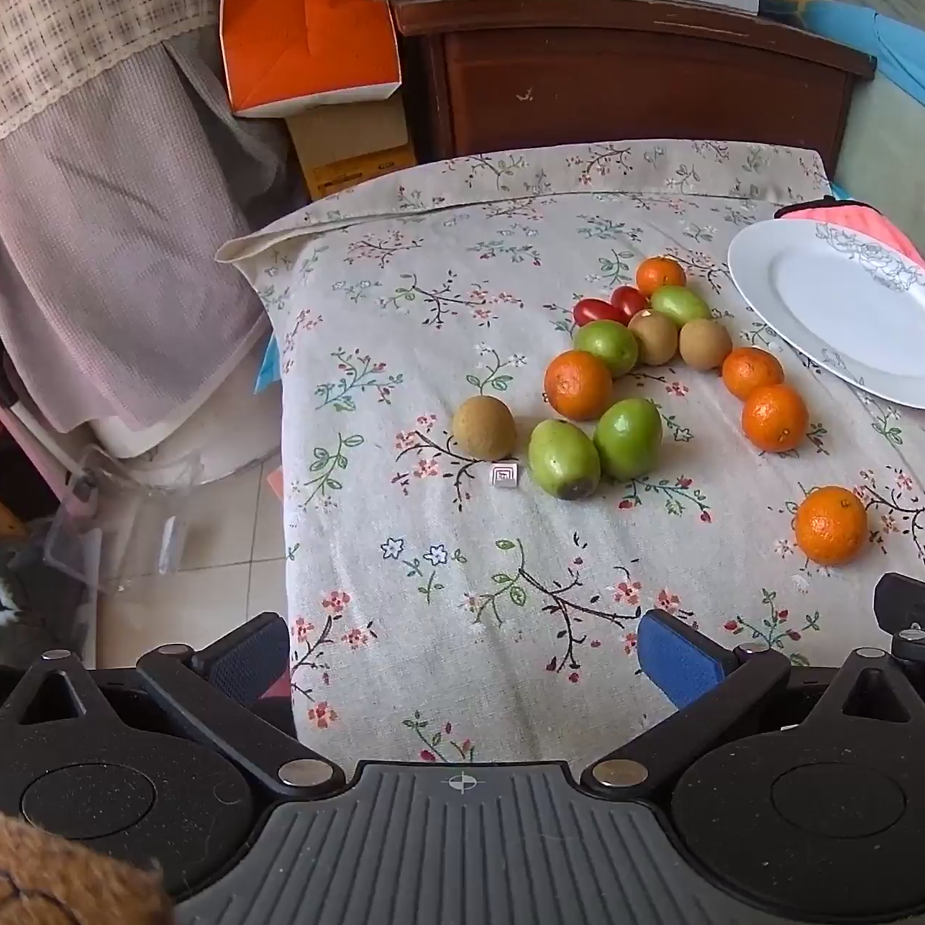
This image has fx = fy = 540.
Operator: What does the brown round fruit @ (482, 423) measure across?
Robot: 2.8 cm
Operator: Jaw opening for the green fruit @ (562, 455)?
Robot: 2.9 cm
